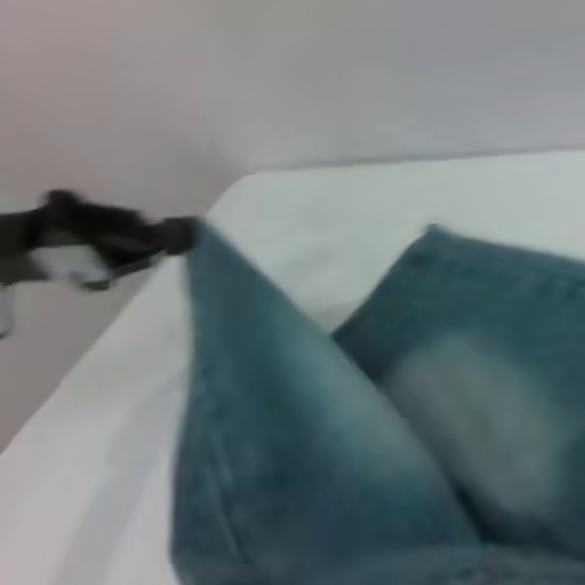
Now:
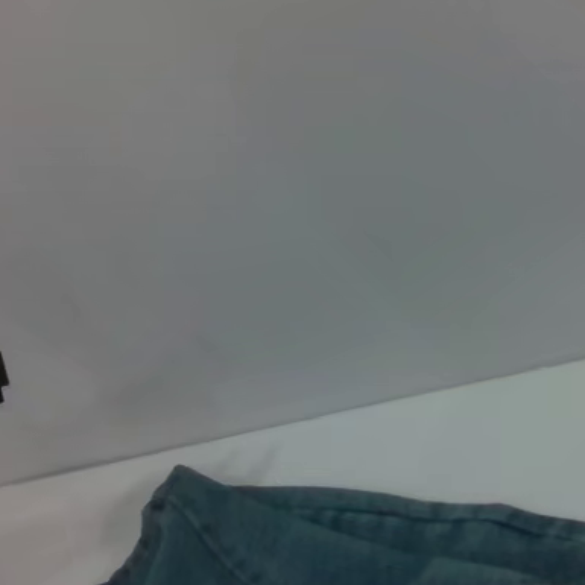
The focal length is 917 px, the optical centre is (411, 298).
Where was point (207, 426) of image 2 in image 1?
[485, 139]
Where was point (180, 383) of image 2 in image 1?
[465, 95]
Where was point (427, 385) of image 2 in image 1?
out of view
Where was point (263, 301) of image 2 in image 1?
[572, 24]
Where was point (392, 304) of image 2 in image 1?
out of view
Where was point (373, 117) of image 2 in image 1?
out of view
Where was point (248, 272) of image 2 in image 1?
out of view
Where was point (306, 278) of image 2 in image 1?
out of view
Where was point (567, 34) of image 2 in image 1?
out of view
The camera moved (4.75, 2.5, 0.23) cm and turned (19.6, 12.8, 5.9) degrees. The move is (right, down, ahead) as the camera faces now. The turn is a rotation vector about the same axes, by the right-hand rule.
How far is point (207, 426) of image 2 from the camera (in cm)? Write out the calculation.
Same point in image 1: (485, 139)
Lens distortion: small
Without the rotation = (485, 139) rotated by (-19.6, -12.8, -5.9) degrees = (277, 461)
Parallax in x = 277 - 207 = 70 px
Pixels from centre = 277 - 411 = -134 px
Depth = (focal length * move right - pixels from centre * move ahead) / parallax = (917 * 4.75 - (-134) * 0.23) / 70 = (4355.75 - (-30.82)) / 70 = 4386.57 / 70 = 62.7 cm
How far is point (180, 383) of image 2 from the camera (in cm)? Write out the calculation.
Same point in image 1: (465, 95)
Lens distortion: small
Without the rotation = (465, 95) rotated by (-19.6, -12.8, -5.9) degrees = (253, 419)
Parallax in x = 253 - 180 = 73 px
Pixels from centre = 253 - 411 = -158 px
Depth = (focal length * move right - pixels from centre * move ahead) / parallax = (917 * 4.75 - (-158) * 0.23) / 73 = (4355.75 - (-36.34)) / 73 = 4392.09 / 73 = 60.2 cm
